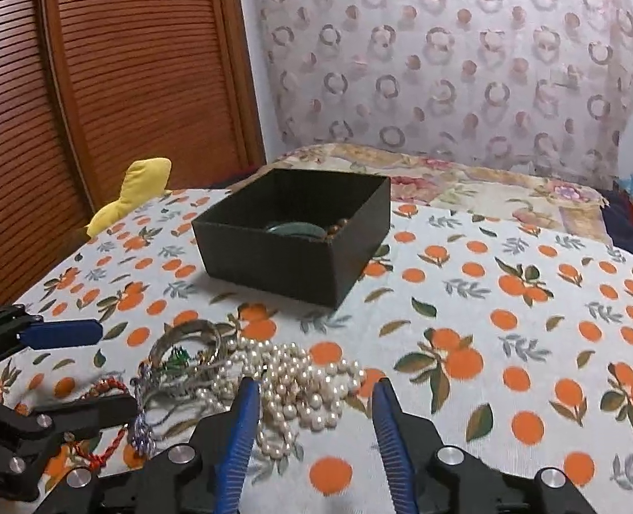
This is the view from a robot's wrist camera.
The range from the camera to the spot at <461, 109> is 180.6 cm.
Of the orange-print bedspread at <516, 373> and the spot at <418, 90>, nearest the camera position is the orange-print bedspread at <516, 373>.
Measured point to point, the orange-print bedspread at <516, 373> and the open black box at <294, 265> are 16.6 cm apart.
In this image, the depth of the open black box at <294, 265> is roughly 24.6 cm.
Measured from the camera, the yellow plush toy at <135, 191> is 63.4 cm away.
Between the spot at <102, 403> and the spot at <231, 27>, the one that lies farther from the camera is the spot at <231, 27>.
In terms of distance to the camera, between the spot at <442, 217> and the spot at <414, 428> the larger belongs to the spot at <442, 217>.
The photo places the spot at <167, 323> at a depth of 25.9 cm.
